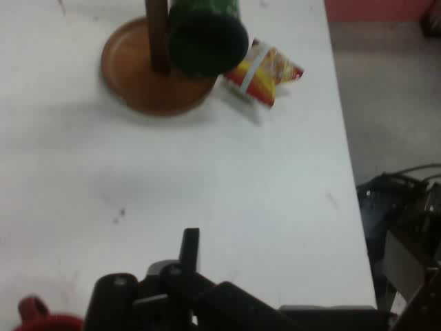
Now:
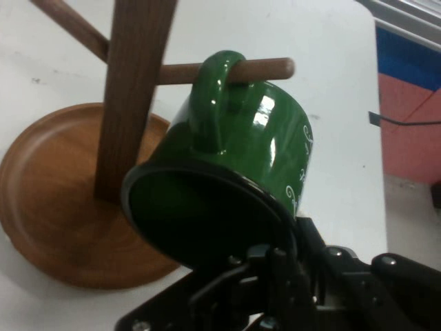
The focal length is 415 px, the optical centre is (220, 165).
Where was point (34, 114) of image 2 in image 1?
[101, 38]
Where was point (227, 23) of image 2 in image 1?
out of view
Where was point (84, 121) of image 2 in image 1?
[130, 32]
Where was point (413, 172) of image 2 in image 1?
[399, 12]
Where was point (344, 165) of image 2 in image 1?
[296, 13]
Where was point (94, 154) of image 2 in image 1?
[142, 49]
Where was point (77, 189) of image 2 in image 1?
[141, 69]
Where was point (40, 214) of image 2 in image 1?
[128, 86]
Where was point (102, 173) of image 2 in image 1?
[152, 52]
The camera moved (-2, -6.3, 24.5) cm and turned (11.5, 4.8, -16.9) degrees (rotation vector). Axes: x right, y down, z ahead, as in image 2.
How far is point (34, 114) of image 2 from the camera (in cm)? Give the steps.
In image 1: (101, 38)
Lens distortion: small
With the camera's turn undone = (101, 38) rotated by (-11.5, -4.8, 16.9) degrees = (99, 89)
Parallax in x = 99 − 34 = 65 px
Pixels from centre = 99 − 220 = -121 px
Depth = (focal length × move right − pixels from centre × move ahead) ÷ parallax = (415 × (-2) − (-121) × 24.5) ÷ 65 = (-830 − (-2964.5)) ÷ 65 = 2134.5 ÷ 65 = 32.8 cm
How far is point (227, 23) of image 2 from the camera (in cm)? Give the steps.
In image 1: out of view, so can't triangulate
Depth ≈ 47.0 cm
